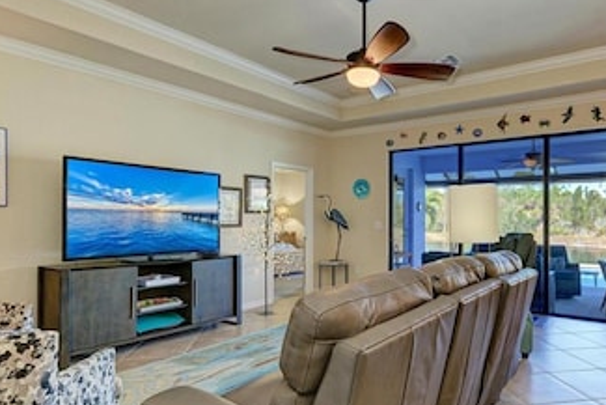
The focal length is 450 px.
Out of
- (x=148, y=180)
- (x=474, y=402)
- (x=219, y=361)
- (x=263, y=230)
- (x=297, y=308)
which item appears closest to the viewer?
(x=297, y=308)

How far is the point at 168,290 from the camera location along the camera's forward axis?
491 cm

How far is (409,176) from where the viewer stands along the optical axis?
265 inches

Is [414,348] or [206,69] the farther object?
[206,69]

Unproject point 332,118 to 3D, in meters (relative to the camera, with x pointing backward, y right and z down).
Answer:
(-6.47, 0.49, -1.18)

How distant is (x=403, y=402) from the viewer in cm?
135

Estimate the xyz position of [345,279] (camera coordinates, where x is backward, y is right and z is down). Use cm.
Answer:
(-708, 74, 122)

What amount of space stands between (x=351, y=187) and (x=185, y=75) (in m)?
3.18

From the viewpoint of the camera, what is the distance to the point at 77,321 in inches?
156

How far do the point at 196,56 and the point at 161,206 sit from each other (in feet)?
5.08

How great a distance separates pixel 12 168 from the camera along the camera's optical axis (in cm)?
419

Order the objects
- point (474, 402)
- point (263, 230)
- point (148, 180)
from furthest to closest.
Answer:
point (263, 230), point (148, 180), point (474, 402)

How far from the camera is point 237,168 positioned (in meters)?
6.02

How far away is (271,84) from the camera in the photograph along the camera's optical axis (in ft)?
18.2

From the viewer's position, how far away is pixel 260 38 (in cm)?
450

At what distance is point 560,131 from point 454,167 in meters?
1.49

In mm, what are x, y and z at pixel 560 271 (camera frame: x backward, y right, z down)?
(-5254, 3270, 875)

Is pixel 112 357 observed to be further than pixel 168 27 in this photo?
No

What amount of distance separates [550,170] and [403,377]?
4.91m

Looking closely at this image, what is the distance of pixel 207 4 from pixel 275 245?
3460mm

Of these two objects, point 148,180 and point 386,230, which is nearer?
point 148,180

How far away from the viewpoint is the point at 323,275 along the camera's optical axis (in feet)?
23.8

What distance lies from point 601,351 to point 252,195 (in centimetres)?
440
